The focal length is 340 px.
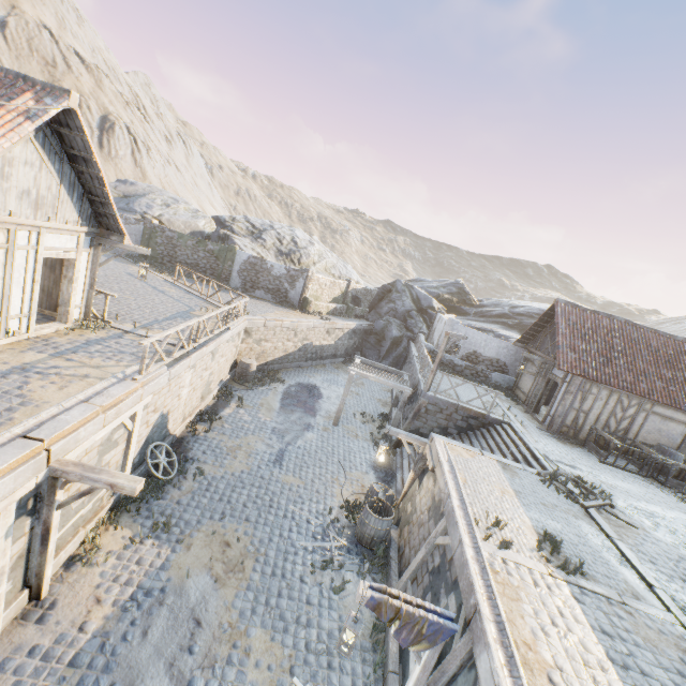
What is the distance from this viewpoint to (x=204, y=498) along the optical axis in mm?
10125

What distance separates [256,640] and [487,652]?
4740mm

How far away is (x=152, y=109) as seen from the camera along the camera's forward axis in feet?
247

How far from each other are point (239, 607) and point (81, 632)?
2839 millimetres

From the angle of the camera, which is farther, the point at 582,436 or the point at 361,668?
the point at 582,436

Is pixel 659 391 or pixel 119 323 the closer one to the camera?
pixel 119 323

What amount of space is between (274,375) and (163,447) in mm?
9690

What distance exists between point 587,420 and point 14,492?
19.2 m

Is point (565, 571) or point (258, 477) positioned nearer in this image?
point (565, 571)

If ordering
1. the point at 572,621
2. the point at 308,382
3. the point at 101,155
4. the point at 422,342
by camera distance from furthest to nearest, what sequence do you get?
the point at 101,155 → the point at 422,342 → the point at 308,382 → the point at 572,621

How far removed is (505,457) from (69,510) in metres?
13.4

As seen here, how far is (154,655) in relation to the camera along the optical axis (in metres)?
6.26

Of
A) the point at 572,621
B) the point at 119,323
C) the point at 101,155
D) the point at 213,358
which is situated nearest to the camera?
the point at 572,621

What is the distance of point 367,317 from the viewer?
3369 cm

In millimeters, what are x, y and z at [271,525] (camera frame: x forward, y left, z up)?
(9945, 2067, -5299)

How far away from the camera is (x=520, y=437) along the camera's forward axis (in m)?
14.1

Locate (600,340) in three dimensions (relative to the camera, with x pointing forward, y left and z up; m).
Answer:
(16.34, -12.28, 0.13)

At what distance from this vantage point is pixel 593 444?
14797mm

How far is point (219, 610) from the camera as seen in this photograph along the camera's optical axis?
24.0 ft

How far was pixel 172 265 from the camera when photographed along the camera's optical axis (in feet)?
86.0

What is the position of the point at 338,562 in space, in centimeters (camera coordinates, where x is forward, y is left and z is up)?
(945, 13, -604)

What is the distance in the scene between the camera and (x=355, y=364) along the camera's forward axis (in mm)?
17484

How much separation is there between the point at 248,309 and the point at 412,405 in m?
11.5
